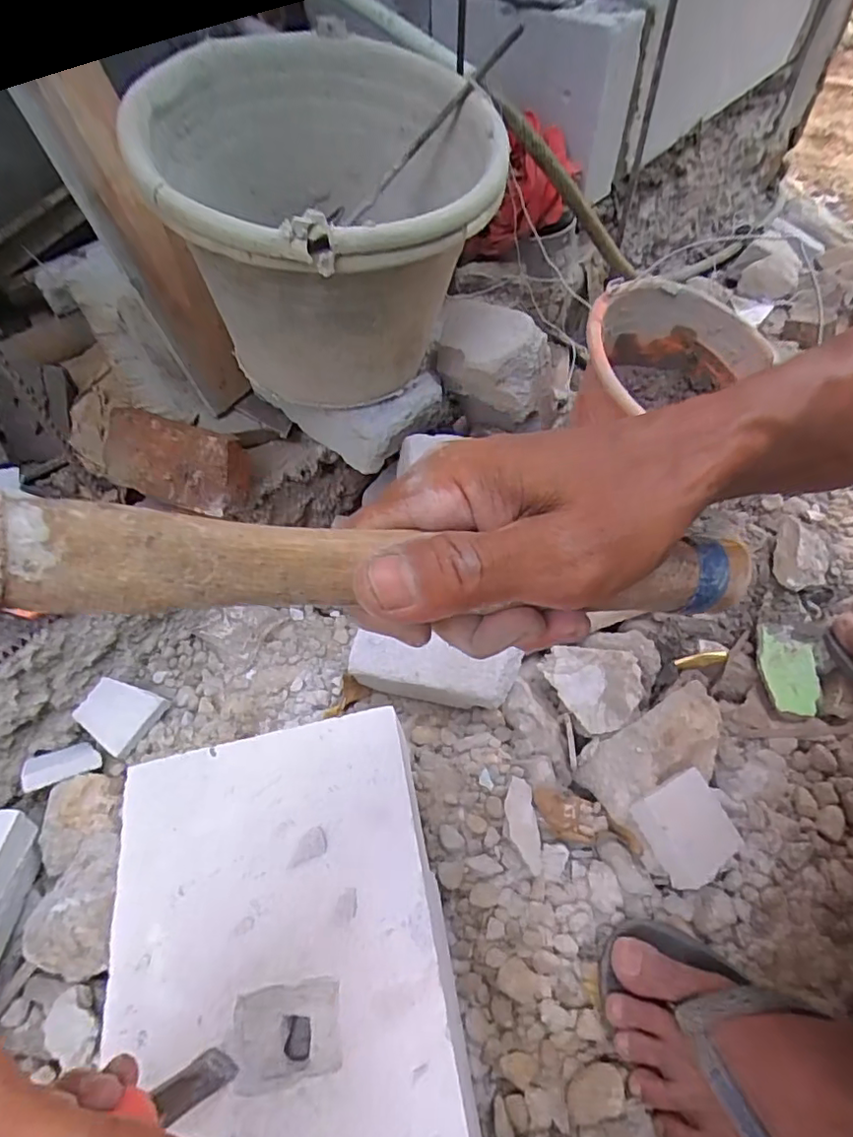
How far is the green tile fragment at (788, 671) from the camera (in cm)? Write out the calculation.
Opposite edges: (780, 626), (798, 717)
Real size ≈ 9.8 cm
Size in the image = sqrt((798 - 780)^2 + (717 - 626)^2) = 93 px
Focal length ≈ 590 px
Distance = focal length * real size / size in the image = 590 * 9.8 / 93 = 62.2 cm
